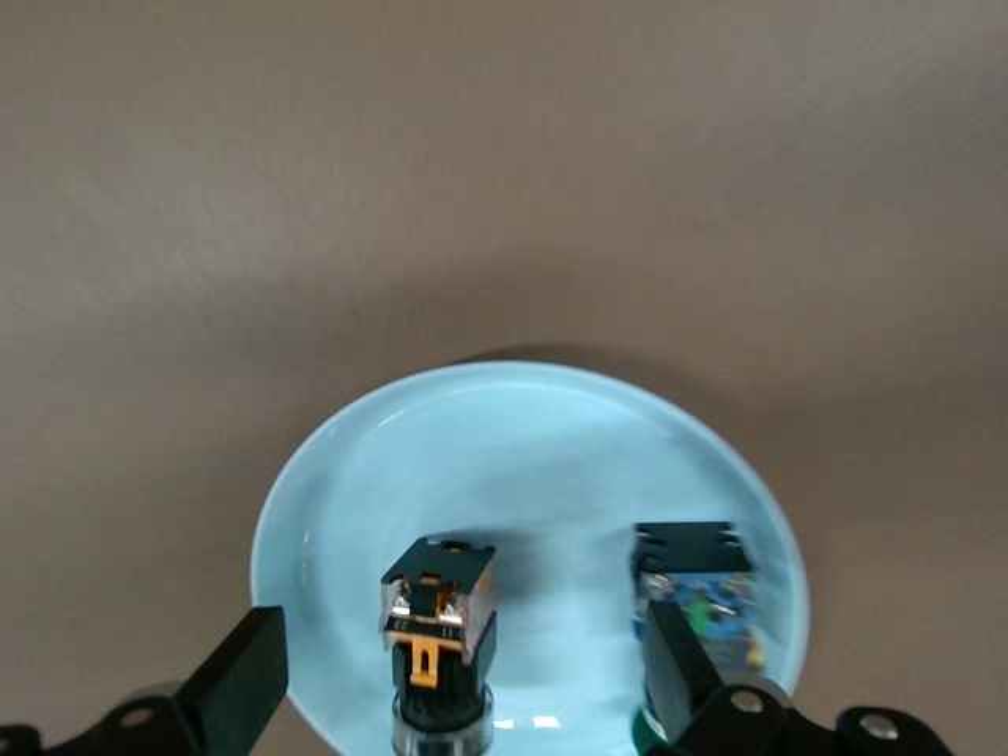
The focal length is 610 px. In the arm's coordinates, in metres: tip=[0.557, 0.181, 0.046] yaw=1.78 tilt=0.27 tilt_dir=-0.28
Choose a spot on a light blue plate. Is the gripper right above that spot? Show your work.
Light blue plate: at (533, 460)
Spot straight below the gripper: (498, 513)
Gap right in the image ~ 0.012 m
Gap up in the image ~ 0.021 m
Image right, in the arm's axes = (cos(yaw), sin(yaw)) = (cos(1.78), sin(1.78)) = (-0.208, 0.978)
Image up, in the arm's axes = (-sin(yaw), cos(yaw)) = (-0.978, -0.208)
Move = gap right * image right + gap up * image up = 0.012 * (-0.208, 0.978) + 0.021 * (-0.978, -0.208) = (-0.023, 0.007) m
New position = tip + move = (0.557, 0.181) + (-0.023, 0.007) = (0.534, 0.188) m
Length of the move = sqrt((-0.023)**2 + 0.007**2) = 0.024 m
Lined up (within 0.02 m)? 0.024 >= 0.02, so no
